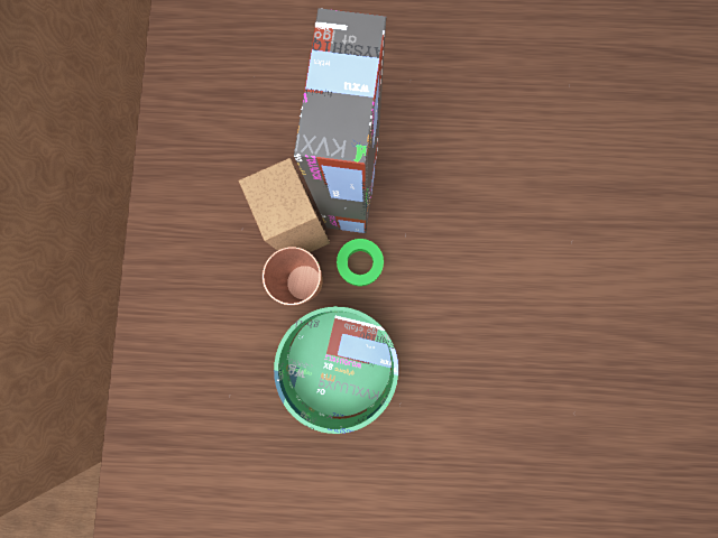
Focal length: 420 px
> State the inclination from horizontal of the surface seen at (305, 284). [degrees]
0 deg
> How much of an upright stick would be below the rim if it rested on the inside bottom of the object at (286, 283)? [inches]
4 inches
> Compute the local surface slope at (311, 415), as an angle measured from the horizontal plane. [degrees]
89 deg
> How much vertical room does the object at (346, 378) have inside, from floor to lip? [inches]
2 inches
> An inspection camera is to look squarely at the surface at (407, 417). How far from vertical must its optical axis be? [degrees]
0 deg
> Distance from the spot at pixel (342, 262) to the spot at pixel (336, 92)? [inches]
9 inches
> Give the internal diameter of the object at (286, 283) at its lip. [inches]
2 inches
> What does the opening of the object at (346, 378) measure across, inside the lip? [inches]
5 inches
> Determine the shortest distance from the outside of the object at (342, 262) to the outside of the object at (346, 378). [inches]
1 inch
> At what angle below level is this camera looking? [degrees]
83 deg
